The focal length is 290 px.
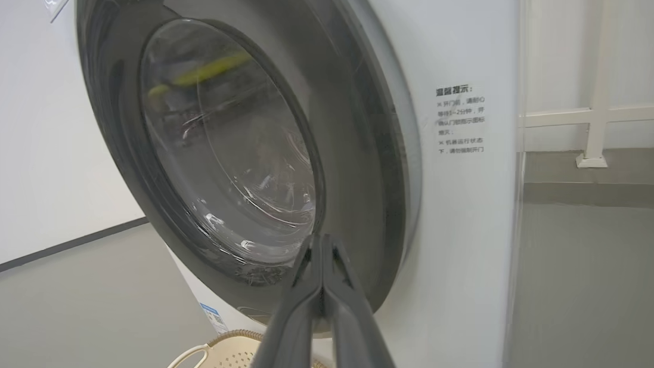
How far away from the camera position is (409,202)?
0.212 meters

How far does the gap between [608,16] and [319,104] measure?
2.680 feet

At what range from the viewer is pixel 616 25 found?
25.81 inches

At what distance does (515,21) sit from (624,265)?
729mm

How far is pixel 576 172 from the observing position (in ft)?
2.547

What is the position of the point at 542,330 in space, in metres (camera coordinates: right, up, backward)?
(0.377, -0.256, -0.512)

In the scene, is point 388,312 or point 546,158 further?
point 546,158

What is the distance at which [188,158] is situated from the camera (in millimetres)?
415

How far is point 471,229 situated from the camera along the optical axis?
21.7 centimetres

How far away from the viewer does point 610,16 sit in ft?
2.098

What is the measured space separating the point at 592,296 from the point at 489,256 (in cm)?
53.4

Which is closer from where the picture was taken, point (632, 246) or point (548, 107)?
point (632, 246)

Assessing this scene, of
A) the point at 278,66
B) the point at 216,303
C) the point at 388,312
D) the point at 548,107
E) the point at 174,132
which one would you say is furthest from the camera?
the point at 548,107

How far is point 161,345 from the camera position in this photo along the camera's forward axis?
664 mm

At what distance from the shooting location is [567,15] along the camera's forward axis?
0.671 meters

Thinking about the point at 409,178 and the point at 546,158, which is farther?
the point at 546,158

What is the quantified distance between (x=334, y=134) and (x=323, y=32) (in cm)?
6.2

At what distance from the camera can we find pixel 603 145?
769 millimetres

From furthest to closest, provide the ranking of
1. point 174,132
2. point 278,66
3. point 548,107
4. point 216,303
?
point 548,107 > point 216,303 > point 174,132 > point 278,66

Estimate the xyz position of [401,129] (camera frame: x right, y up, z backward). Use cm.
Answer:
(4.7, 3.5, -19.2)

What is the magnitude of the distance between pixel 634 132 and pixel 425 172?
34.78 inches

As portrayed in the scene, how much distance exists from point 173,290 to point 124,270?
0.308m

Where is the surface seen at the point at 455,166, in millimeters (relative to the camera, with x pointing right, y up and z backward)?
(86, 12, -202)
